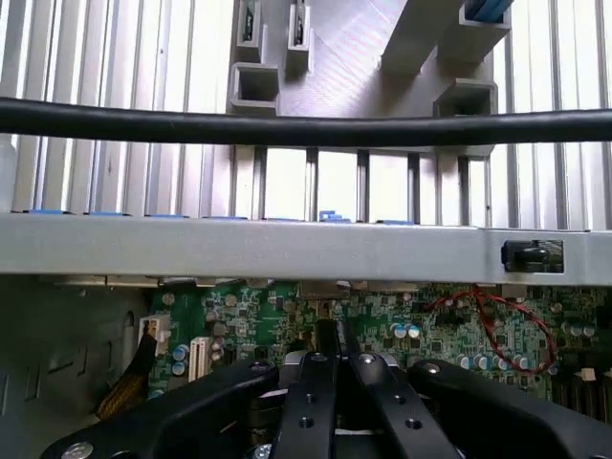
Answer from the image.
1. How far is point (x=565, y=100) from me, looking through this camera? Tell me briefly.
Approximately 30.7cm.
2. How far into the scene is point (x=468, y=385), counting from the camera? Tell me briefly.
Roughly 9.8cm from the viewpoint.
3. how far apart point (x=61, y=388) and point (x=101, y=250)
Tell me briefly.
~10.5cm
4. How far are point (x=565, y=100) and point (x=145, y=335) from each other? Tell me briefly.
Somewhere around 36.0cm.
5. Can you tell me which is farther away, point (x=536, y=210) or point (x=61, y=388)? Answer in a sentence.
Point (x=536, y=210) sits farther back.
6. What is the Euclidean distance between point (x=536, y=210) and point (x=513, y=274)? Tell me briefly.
22.1cm
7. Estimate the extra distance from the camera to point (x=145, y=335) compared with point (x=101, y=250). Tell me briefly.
About 10.8cm further away.
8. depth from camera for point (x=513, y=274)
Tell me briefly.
11.3cm, roughly.
